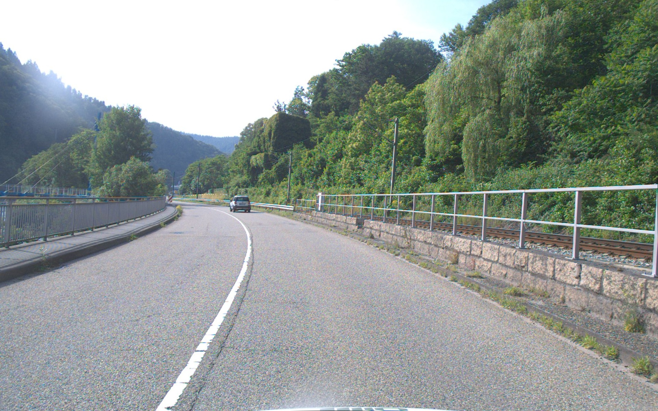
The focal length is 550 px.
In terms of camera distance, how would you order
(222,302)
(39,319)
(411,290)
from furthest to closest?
(411,290)
(222,302)
(39,319)

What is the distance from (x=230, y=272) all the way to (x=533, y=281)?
6165mm

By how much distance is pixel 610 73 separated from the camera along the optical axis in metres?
28.4

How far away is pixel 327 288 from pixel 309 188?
62.1m

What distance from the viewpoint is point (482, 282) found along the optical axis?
1003 cm

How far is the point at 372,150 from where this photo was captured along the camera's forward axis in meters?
60.8

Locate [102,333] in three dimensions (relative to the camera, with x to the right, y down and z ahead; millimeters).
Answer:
(-2698, 1450, 6431)

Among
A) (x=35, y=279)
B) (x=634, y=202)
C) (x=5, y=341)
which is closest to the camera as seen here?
(x=5, y=341)

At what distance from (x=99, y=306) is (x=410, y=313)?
4460mm

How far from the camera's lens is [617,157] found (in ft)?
74.8

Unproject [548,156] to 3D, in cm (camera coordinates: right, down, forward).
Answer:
(1120, -227, 2902)

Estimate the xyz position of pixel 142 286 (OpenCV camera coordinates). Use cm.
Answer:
(-346, 144, 996)

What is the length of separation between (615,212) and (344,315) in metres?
14.9

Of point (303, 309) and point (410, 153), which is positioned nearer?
point (303, 309)

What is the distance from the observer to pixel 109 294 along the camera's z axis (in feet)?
29.7

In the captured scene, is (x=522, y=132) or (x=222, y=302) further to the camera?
(x=522, y=132)

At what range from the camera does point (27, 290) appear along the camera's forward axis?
9362mm

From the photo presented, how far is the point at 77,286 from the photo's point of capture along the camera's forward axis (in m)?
9.78

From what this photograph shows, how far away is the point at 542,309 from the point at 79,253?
11361 mm

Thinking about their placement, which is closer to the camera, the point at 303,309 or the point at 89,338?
the point at 89,338

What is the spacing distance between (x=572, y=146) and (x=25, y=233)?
25.3 metres

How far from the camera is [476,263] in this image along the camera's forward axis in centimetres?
1187

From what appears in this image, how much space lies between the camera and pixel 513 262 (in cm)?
1011
